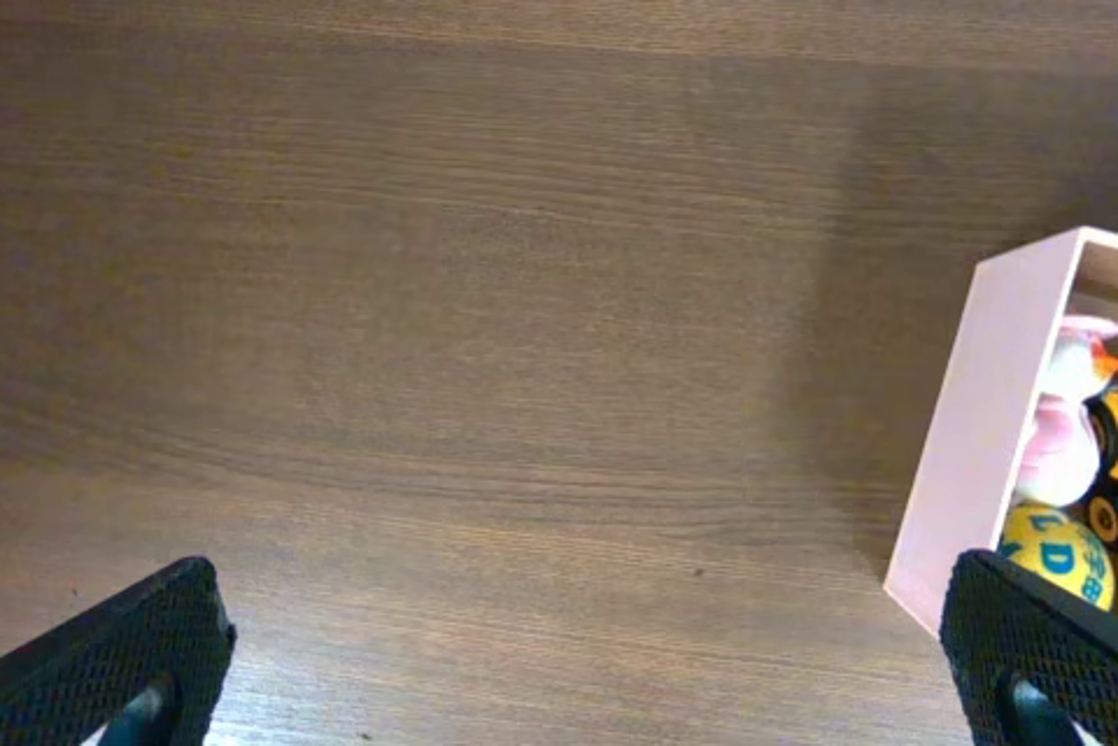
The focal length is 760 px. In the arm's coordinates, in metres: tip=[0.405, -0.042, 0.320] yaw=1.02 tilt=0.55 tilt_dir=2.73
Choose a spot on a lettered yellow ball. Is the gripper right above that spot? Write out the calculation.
Lettered yellow ball: at (1049, 544)
Going straight down, the gripper lands at: (642, 443)
Gap right in the picture: about 0.189 m
Gap up in the picture: about -0.040 m
Picture right, in the arm's axes = (cos(yaw), sin(yaw)) = (cos(1.02), sin(1.02)) = (0.523, 0.852)
Picture up, in the arm's axes = (-sin(yaw), cos(yaw)) = (-0.852, 0.523)
Move = gap right * picture right + gap up * picture up = 0.189 * (0.523, 0.852) + (-0.040) * (-0.852, 0.523) = (0.133, 0.140) m
New position = tip + move = (0.405, -0.042) + (0.133, 0.140) = (0.538, 0.098) m
Distance to move = sqrt(0.133^2 + 0.140^2) = 0.193 m
Lined up (within 0.02 m)? 0.193 >= 0.02, so no
